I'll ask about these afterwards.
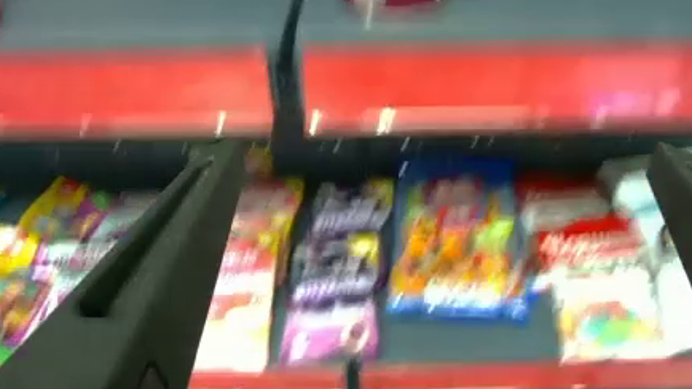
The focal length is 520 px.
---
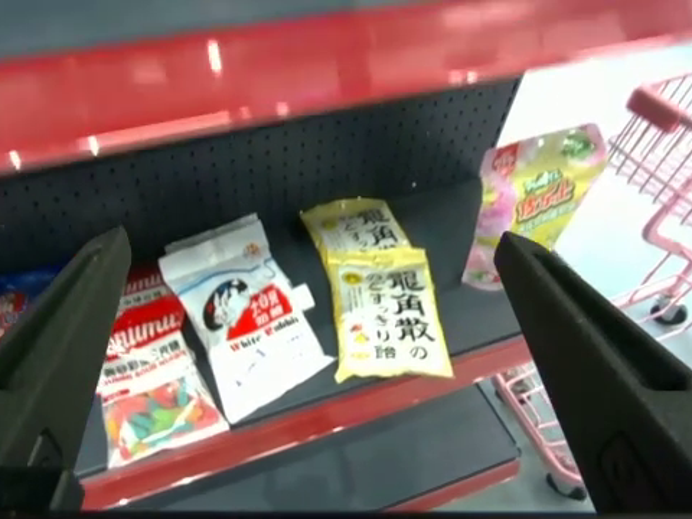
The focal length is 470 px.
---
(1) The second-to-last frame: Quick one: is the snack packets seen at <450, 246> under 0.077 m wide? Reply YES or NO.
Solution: NO
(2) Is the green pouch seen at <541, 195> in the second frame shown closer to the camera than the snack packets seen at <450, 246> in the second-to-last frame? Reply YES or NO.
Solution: YES
